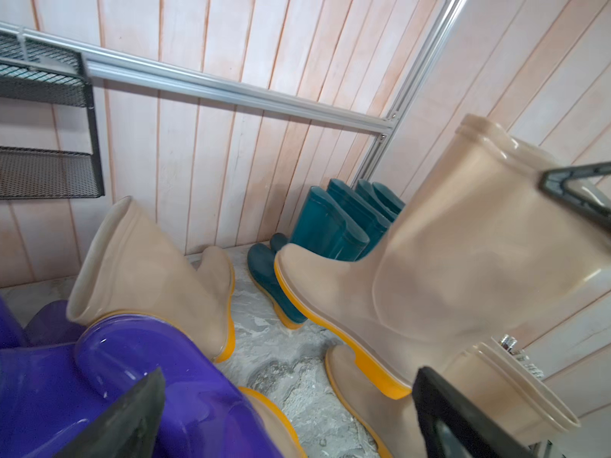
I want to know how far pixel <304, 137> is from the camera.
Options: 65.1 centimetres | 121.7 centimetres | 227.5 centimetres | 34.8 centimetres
65.1 centimetres
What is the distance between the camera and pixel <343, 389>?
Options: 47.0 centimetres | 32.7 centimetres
47.0 centimetres
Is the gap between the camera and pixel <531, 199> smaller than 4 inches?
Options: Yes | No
No
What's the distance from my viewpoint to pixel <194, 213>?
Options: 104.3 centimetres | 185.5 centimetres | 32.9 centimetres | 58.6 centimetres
58.6 centimetres
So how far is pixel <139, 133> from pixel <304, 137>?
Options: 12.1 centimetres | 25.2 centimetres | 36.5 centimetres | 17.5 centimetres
36.5 centimetres
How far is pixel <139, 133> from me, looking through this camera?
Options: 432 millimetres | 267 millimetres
432 millimetres
